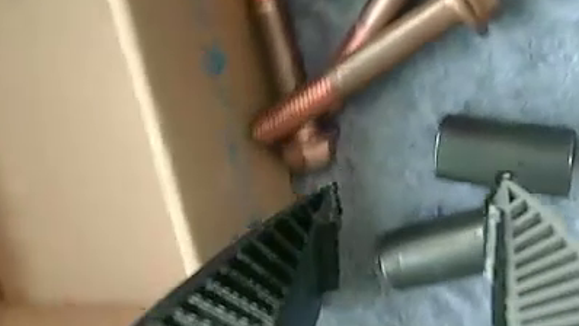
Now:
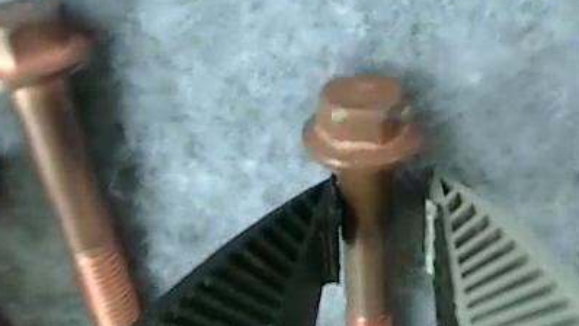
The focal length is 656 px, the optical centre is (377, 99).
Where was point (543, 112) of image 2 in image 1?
out of view
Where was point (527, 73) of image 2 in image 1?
out of view
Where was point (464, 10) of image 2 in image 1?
out of view
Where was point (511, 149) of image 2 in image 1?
out of view
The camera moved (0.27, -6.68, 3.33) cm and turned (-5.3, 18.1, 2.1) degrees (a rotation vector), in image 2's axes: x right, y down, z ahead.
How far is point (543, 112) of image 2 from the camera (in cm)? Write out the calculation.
In image 1: out of view, so can't triangulate
Estimated depth ≈ 11.9 cm
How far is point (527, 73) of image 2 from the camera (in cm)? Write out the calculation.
In image 1: out of view, so can't triangulate
Estimated depth ≈ 11.6 cm
